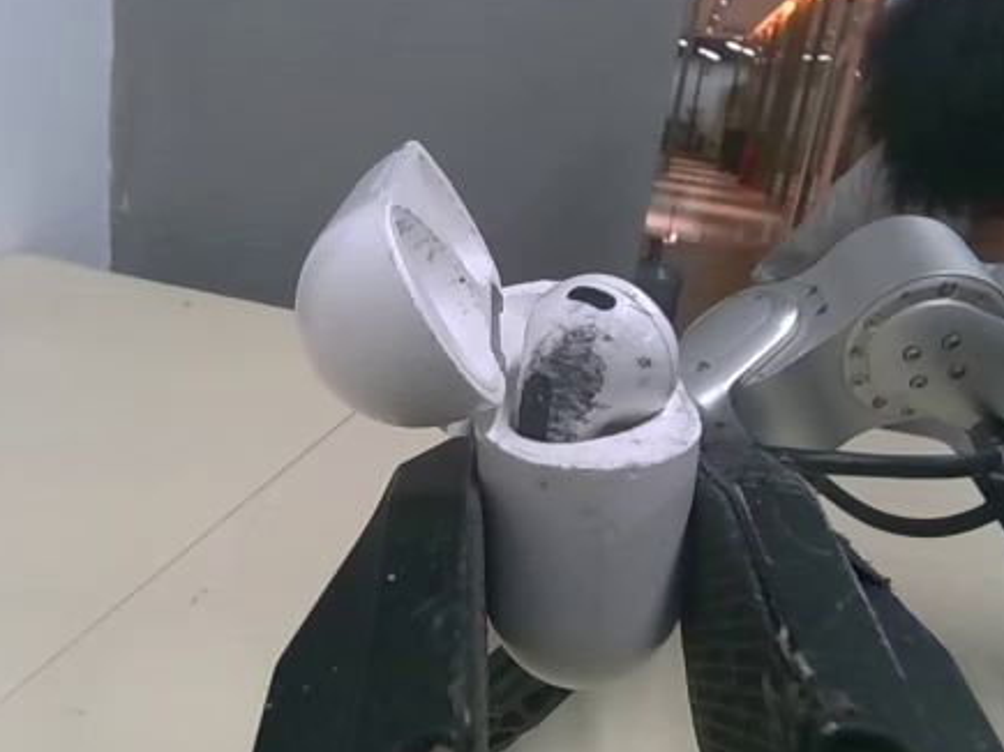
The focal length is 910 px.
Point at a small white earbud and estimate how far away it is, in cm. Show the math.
Pixel: (598, 365)
Opposite edges: (520, 358), (677, 358)
Size in the image = 677 − 520 = 157 px
True size ≈ 1.4 cm
Depth = focal length × true size ÷ size in the image = 910 × 1.4 ÷ 157 = 8.1 cm
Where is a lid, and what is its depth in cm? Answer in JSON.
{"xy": [398, 284], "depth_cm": 7.2}
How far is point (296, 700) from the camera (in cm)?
6.2
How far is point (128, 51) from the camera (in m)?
0.81
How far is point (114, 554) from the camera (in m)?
0.36
